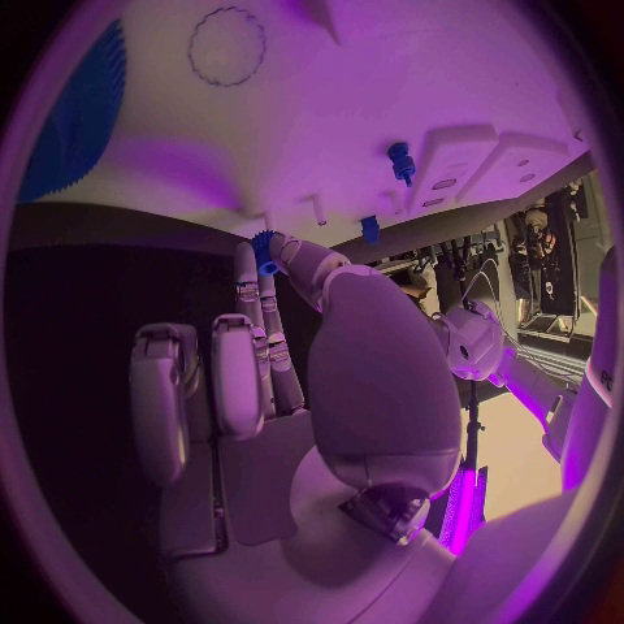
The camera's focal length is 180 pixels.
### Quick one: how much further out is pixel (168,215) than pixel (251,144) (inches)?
~0.8 in.

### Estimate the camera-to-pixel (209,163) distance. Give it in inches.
~2.6 in.

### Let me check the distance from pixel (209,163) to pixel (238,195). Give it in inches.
~1.3 in.

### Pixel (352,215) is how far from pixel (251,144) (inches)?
~5.4 in.

